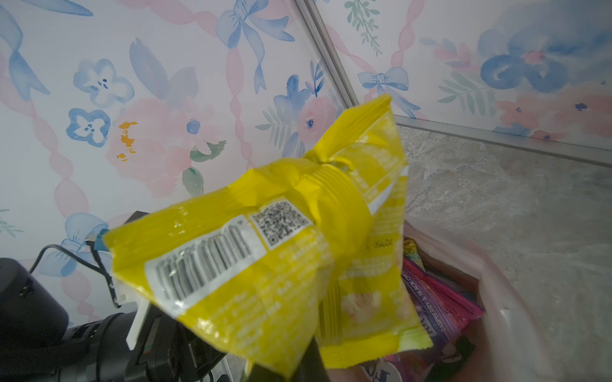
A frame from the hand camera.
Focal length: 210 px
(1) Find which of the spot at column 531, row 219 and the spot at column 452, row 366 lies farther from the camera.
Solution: The spot at column 531, row 219 is farther.
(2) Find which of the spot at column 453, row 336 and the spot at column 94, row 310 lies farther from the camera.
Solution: The spot at column 94, row 310 is farther.
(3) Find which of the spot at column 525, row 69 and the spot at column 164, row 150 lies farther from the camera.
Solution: The spot at column 164, row 150 is farther.
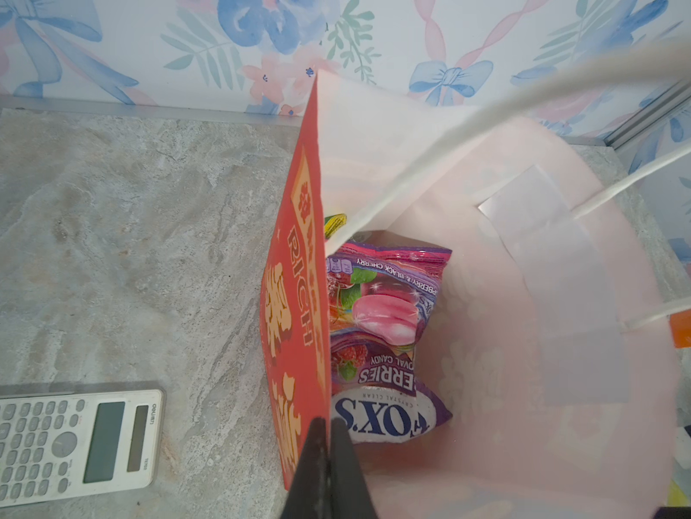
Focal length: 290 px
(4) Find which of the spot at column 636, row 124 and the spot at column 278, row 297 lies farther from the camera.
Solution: The spot at column 636, row 124 is farther.
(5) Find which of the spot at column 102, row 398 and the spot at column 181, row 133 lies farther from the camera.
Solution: The spot at column 181, row 133 is farther.
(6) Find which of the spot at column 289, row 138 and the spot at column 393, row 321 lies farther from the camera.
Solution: The spot at column 289, row 138 is farther.
